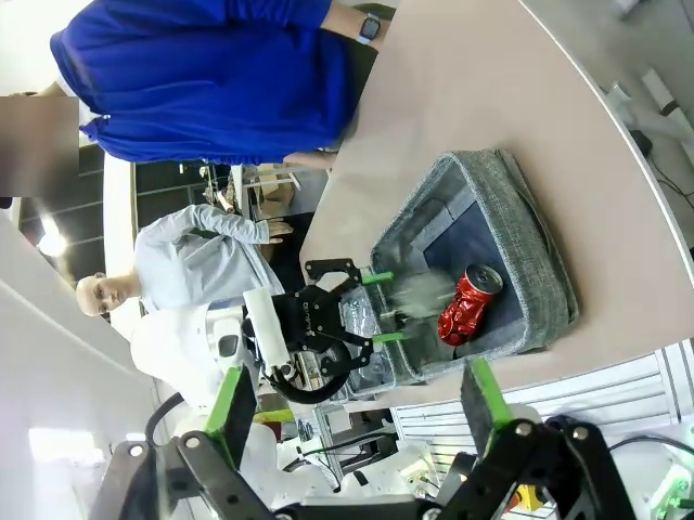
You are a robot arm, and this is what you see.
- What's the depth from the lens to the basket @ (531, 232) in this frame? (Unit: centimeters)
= 36.5
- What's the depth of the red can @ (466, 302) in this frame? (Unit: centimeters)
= 47.9
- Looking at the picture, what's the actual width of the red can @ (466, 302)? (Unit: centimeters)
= 4.5
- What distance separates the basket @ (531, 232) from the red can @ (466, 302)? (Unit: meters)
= 0.144
